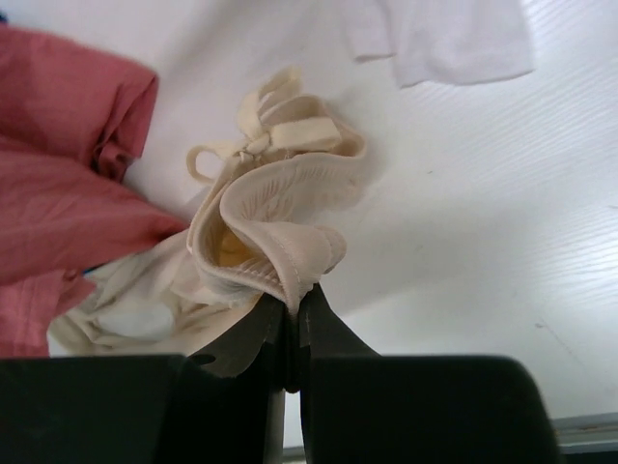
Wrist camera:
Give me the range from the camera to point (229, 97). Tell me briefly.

The distance from the camera to point (229, 97) is 36 cm.

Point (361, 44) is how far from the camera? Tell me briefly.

Point (361, 44) appears at a camera distance of 29 cm.

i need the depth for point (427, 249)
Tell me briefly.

From the lens, point (427, 249) is about 32 cm away.

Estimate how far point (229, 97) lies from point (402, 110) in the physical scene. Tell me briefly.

Point (402, 110) and point (229, 97) are 17 cm apart.

